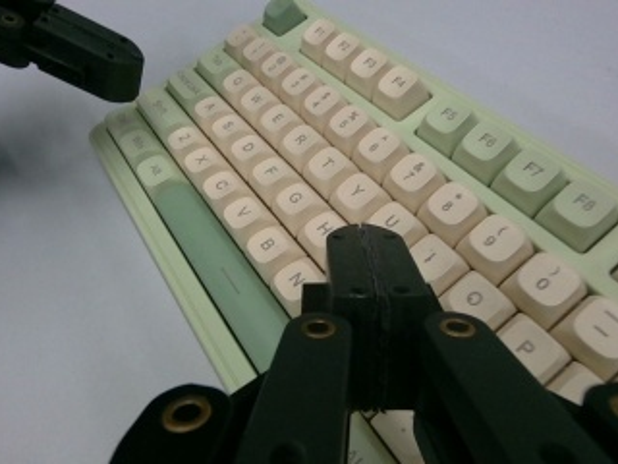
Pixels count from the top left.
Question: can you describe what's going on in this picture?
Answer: a green and cream keyboard sits at an angle on a plain, pale surface. a black gripper with brass-coloured fittings reaches over it from the bottom, and another dark mechanical part pokes in at the top left.

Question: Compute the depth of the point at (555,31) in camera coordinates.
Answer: 8.8 inches

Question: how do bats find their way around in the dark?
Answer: many bats make high-pitched calls and listen for the echoes.

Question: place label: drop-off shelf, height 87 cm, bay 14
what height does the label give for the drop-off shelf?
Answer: 87 cm

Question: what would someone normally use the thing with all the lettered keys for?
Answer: typing on a computer

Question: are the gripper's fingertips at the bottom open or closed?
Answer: closed together

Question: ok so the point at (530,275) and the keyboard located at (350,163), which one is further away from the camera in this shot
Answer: The keyboard located at (350,163)

